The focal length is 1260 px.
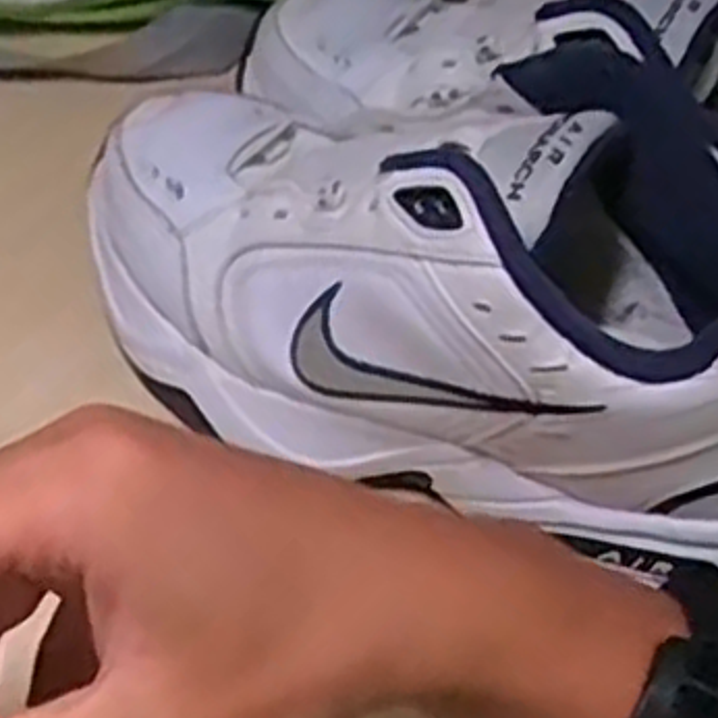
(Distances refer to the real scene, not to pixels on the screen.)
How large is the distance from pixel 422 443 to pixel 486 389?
0.042m

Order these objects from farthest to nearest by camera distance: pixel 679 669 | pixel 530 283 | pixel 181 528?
pixel 530 283, pixel 679 669, pixel 181 528

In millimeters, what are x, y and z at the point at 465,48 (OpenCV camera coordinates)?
(37, -107, 442)

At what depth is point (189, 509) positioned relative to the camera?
239mm

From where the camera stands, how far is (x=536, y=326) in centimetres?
31.4

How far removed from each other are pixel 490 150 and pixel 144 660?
17.4cm

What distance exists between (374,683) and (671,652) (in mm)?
66

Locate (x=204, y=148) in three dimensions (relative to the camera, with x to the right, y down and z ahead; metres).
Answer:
(-0.050, -0.069, 0.422)

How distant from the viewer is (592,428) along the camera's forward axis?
1.056ft

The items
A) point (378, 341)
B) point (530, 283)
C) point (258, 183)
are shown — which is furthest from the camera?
point (258, 183)

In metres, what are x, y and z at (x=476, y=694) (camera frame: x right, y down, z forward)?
(0.025, 0.071, 0.260)

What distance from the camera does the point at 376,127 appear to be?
41.6 centimetres

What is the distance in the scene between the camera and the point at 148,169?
423mm

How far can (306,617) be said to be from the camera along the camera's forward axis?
244 millimetres

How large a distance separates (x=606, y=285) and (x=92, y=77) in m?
0.278

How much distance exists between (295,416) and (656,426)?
0.118 m

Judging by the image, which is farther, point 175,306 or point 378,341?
point 175,306

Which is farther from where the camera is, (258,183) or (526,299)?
(258,183)

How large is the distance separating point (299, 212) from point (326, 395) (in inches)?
2.13

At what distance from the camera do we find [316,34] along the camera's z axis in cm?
48.9

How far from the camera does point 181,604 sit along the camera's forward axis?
237 millimetres

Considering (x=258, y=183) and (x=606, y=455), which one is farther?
(x=258, y=183)

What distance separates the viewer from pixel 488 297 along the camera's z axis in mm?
318
